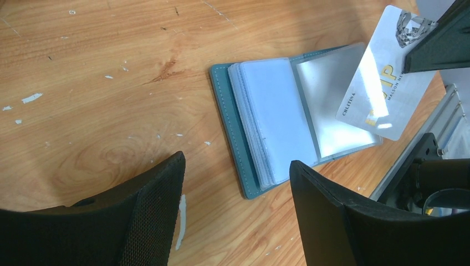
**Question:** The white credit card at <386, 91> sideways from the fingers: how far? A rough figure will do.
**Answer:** Something like 11 cm to the right.

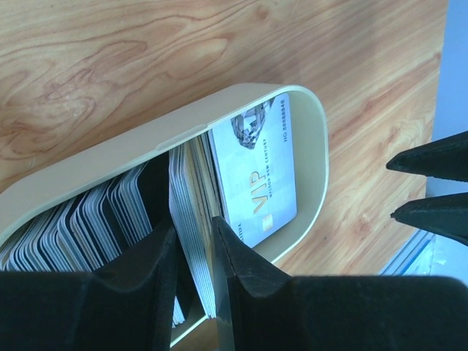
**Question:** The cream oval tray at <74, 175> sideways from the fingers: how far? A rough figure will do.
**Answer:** Something like 5 cm to the left.

